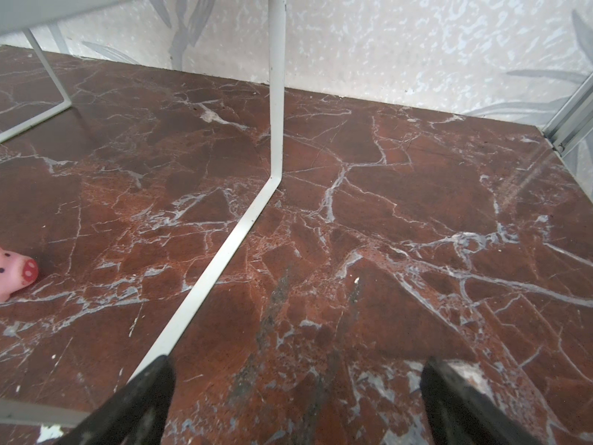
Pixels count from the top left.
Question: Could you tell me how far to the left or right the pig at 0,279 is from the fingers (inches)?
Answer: left by 7.2 in

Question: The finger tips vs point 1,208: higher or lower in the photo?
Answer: lower

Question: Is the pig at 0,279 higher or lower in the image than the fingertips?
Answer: higher

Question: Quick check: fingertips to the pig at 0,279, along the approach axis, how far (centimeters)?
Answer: 6.7 cm

